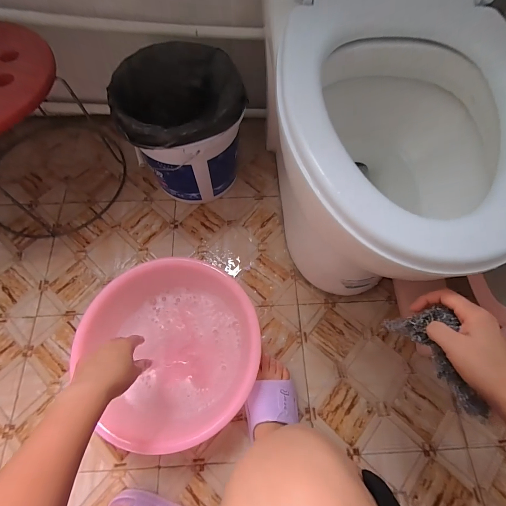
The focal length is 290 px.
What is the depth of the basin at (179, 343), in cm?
57.7
